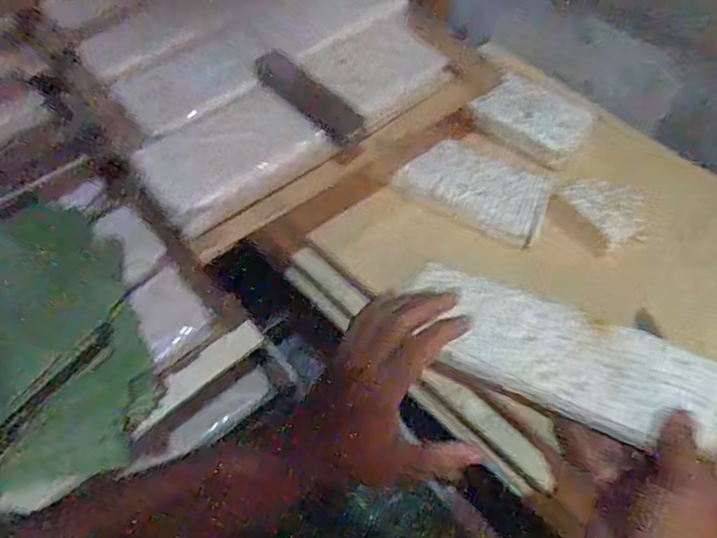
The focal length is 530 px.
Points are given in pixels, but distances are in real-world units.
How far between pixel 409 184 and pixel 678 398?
13.17 inches

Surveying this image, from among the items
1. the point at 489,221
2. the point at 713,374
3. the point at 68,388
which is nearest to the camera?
the point at 713,374

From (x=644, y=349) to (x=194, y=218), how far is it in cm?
38.1

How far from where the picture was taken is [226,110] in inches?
19.92

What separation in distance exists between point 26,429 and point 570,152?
0.61 m

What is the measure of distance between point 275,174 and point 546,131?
34.0cm

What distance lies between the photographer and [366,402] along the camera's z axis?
16.04 inches

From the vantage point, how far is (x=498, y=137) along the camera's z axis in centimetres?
62.6

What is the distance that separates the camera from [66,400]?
18.21 inches

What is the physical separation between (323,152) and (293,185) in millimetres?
41

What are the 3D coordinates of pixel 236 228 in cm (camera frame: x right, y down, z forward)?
(-10.6, -3.6, 46.0)

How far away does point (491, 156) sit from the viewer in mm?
611

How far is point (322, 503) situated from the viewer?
1.252ft

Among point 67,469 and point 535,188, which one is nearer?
point 67,469

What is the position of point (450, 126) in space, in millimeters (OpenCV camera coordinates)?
(109, -170, 631)

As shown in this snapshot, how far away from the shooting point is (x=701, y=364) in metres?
0.40

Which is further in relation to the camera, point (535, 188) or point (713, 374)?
point (535, 188)

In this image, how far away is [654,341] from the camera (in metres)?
0.42

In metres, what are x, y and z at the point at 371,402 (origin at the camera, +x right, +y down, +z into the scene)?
(0.010, 0.103, 0.408)

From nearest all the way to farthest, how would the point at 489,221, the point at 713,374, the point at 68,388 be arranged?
the point at 713,374 < the point at 68,388 < the point at 489,221

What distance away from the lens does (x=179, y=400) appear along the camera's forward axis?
56.0 cm

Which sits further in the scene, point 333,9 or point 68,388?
point 333,9

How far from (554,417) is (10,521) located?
44.9 centimetres
